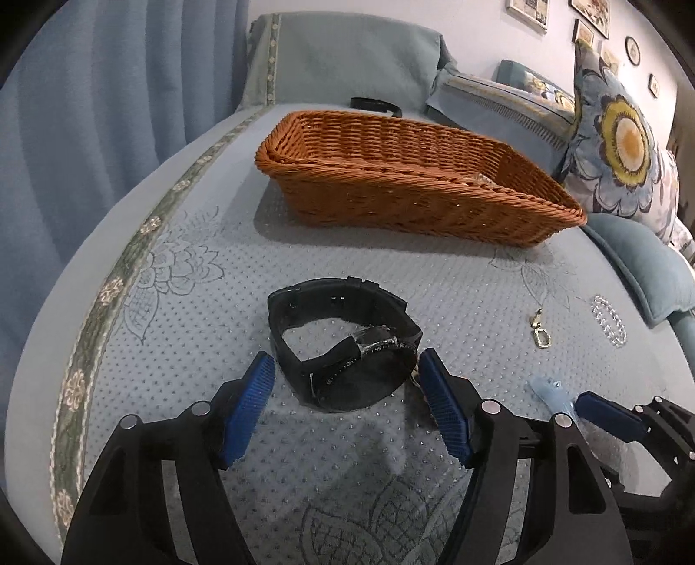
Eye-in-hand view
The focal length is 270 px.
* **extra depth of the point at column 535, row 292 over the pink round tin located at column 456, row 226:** not in frame
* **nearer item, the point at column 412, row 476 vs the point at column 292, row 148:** the point at column 412, row 476
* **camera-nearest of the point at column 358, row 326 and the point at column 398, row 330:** the point at column 398, row 330
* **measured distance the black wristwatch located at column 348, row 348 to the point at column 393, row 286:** 3.3 inches
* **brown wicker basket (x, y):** column 404, row 191
